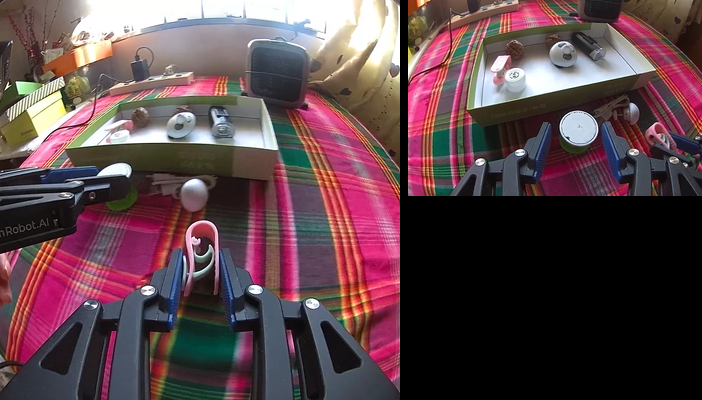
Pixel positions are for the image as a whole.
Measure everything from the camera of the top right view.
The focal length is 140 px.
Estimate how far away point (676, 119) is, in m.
0.171
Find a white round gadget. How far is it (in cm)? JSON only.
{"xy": [563, 53], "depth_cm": 19.8}
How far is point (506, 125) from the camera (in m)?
0.139
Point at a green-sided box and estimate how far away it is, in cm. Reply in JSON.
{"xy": [521, 110], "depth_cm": 13.1}
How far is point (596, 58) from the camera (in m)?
0.220
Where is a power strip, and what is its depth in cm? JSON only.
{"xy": [485, 11], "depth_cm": 31.0}
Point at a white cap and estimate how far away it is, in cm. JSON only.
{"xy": [515, 79], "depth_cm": 15.5}
